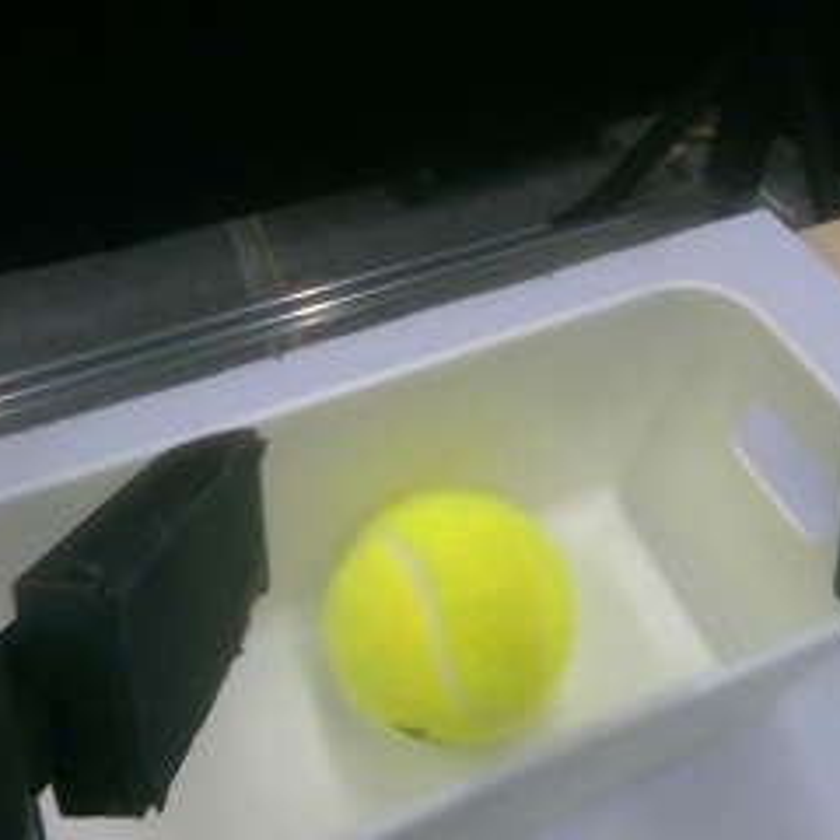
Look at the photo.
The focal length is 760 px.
### In this photo, would you say the ball is down or up from the bin at (x=687, y=358)?
Down

### To end up at the ball, should the bin at (x=687, y=358) be nudged left or right?
Left

### width of the ball more than 10 centimetres? Reply YES or NO.
NO

